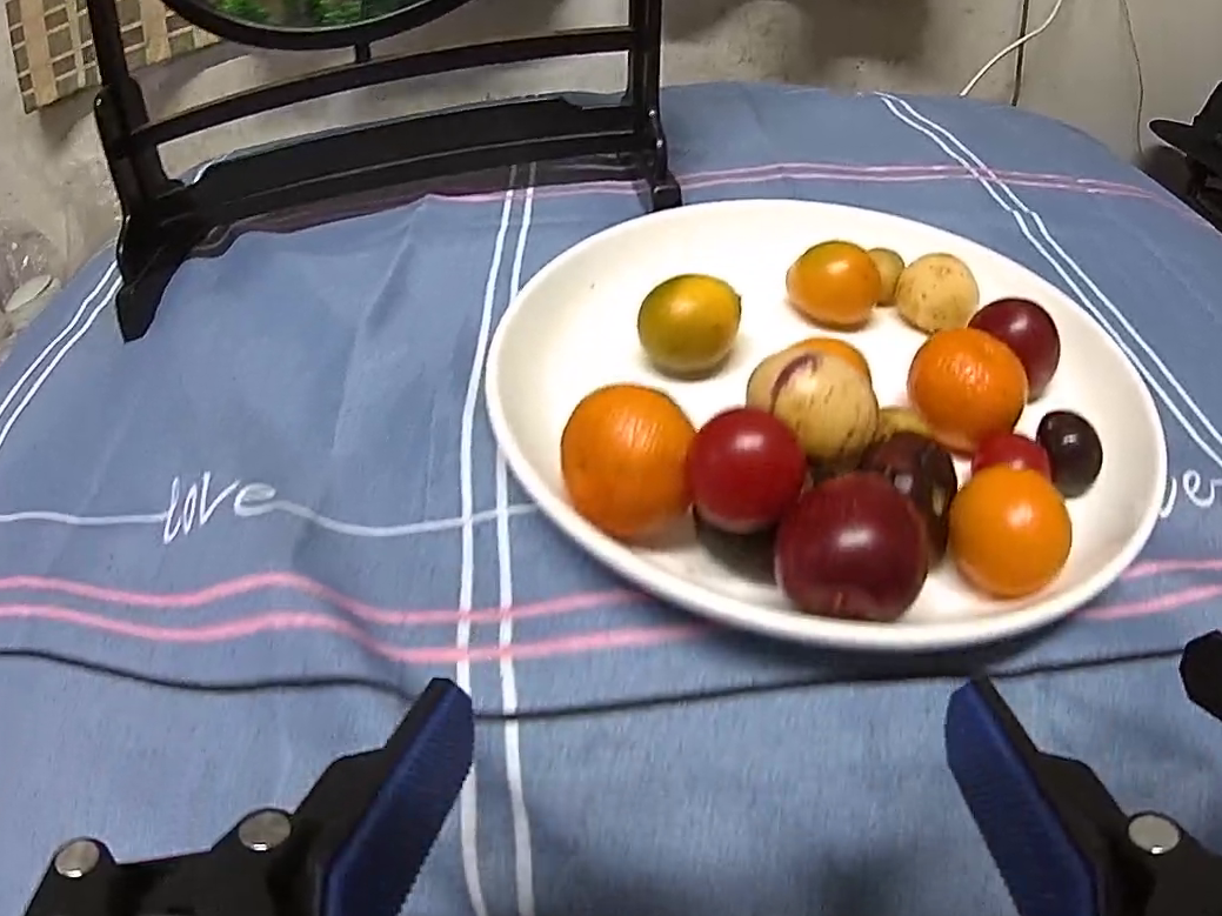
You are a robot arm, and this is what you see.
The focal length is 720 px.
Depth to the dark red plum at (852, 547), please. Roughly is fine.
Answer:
Relative to the camera, the dark red plum at (852, 547) sits at a depth of 0.17 m.
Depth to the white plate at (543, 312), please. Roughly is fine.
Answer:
Relative to the camera, the white plate at (543, 312) sits at a depth of 0.28 m.
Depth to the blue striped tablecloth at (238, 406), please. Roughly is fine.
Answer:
Relative to the camera, the blue striped tablecloth at (238, 406) sits at a depth of 0.27 m.
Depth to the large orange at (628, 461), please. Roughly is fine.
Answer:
Relative to the camera, the large orange at (628, 461) sits at a depth of 0.19 m.
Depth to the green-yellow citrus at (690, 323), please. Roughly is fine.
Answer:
Relative to the camera, the green-yellow citrus at (690, 323) sits at a depth of 0.26 m.
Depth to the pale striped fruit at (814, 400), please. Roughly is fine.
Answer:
Relative to the camera, the pale striped fruit at (814, 400) sits at a depth of 0.20 m.
